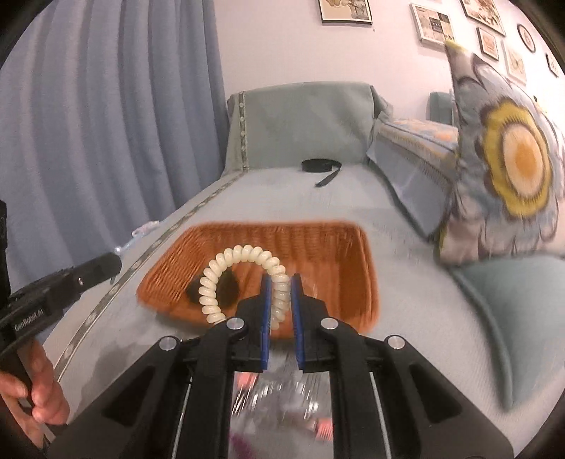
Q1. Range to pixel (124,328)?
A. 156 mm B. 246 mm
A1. B

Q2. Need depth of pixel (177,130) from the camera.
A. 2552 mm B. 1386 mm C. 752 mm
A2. C

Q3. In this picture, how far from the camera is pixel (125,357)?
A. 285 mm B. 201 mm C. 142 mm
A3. B

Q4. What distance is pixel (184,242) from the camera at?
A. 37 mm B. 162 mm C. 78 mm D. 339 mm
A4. D

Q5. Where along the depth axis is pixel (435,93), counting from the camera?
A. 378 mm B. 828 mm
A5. B

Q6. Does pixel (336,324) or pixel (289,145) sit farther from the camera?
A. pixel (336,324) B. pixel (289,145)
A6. B

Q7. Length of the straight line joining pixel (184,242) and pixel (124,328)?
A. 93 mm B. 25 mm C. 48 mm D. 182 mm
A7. D

